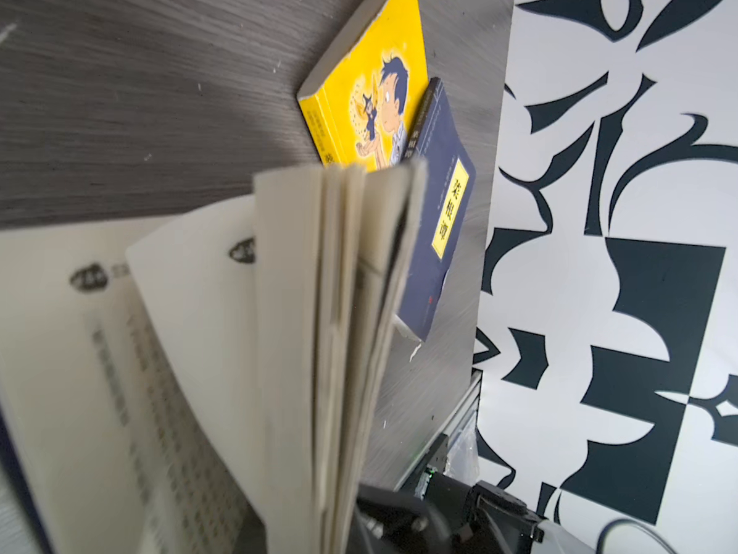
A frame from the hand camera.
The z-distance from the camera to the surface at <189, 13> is 6.8 in.
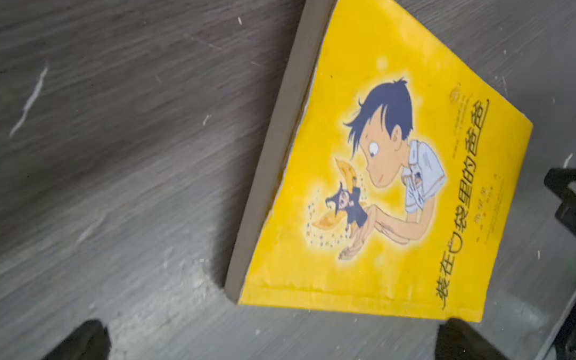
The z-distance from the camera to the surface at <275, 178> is 6.1 in.
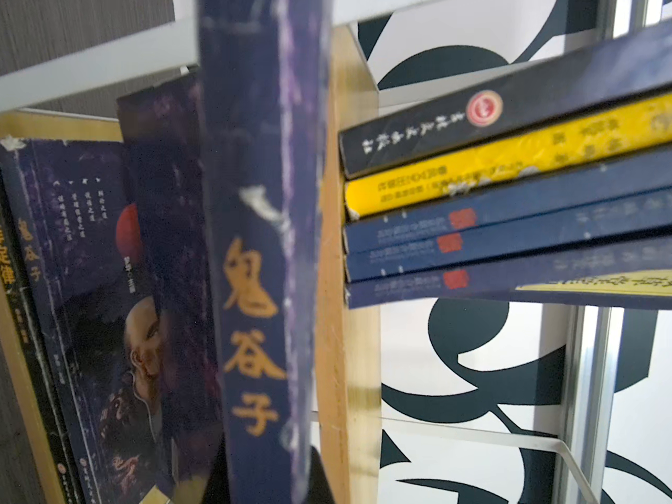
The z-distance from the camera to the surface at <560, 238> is 4.3 in.
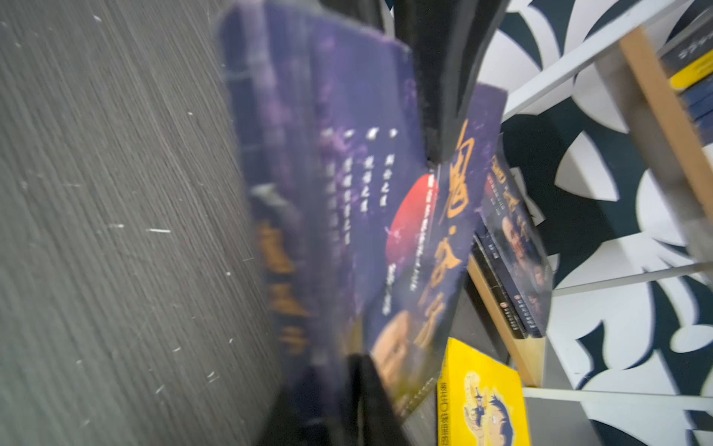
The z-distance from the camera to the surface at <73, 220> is 4.6 in.
